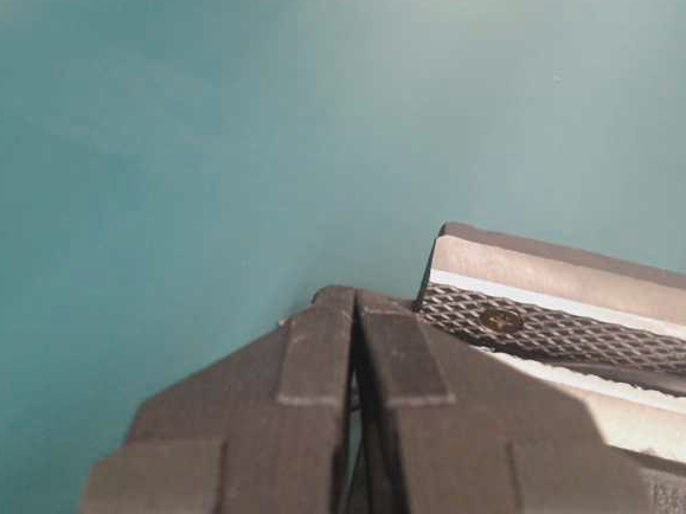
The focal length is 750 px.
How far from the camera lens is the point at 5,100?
10.68 inches

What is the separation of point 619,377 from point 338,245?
0.15m

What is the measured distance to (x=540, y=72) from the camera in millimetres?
309

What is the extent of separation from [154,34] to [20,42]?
0.05 m

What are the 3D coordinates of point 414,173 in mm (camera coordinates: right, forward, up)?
(26, 273, 30)

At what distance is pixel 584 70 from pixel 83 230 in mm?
208

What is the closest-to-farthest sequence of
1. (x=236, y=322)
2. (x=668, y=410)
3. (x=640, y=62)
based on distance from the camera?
(x=668, y=410) → (x=236, y=322) → (x=640, y=62)

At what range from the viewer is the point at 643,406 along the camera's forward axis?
9.7cm

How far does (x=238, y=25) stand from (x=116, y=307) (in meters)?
0.14

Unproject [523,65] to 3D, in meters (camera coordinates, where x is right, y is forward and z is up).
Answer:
(0.073, 0.310, 0.078)

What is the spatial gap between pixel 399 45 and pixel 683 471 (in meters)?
0.25

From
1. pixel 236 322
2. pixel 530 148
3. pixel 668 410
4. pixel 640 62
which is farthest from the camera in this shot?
pixel 640 62

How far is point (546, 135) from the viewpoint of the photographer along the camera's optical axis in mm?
291

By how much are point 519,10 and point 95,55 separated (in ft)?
0.59

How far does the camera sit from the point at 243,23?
30.6 centimetres

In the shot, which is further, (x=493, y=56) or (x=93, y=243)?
(x=493, y=56)

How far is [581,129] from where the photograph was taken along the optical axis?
11.60 inches

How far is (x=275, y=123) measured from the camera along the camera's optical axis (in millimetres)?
279

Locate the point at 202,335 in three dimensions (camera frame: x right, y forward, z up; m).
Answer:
(-0.043, 0.229, -0.024)

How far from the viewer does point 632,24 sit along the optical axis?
1.087 feet

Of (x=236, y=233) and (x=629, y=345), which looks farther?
(x=236, y=233)

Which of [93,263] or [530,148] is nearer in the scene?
[93,263]

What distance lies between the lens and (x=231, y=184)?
0.858 ft
